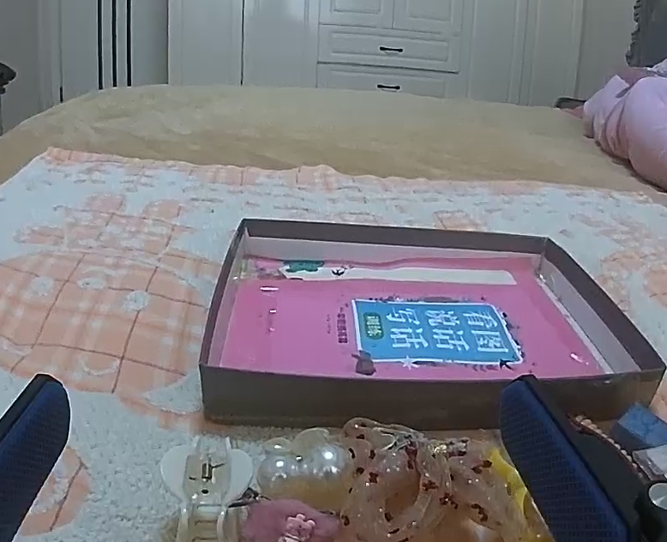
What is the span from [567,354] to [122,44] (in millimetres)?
3311

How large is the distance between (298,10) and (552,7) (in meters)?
1.480

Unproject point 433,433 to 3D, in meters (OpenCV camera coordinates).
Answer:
(0.060, 0.095, 0.298)

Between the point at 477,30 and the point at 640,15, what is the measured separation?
974mm

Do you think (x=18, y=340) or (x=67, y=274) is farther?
(x=67, y=274)

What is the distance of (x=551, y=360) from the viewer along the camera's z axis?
1.225 ft

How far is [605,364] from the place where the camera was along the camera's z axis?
372mm

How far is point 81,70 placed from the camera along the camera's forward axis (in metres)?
2.975

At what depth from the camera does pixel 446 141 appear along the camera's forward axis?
3.500ft

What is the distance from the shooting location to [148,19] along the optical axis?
2861mm

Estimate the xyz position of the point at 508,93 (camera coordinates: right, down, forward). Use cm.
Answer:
(102.9, -99.9, 281.5)

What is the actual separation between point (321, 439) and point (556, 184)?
74.2cm

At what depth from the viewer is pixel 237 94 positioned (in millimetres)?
1514

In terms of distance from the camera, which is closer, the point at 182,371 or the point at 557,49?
the point at 182,371

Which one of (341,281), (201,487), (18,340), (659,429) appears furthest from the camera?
(341,281)

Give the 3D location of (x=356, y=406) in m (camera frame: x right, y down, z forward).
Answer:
(0.013, 0.076, 0.288)

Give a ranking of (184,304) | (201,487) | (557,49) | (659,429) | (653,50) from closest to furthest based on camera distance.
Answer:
(201,487)
(659,429)
(184,304)
(653,50)
(557,49)

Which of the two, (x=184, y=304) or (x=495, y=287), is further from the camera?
(x=495, y=287)

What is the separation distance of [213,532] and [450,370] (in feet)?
0.679

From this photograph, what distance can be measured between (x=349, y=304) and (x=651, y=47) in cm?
216.6

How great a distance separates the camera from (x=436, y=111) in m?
1.492

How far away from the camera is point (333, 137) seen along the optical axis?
1013 mm

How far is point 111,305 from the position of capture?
1.256 ft
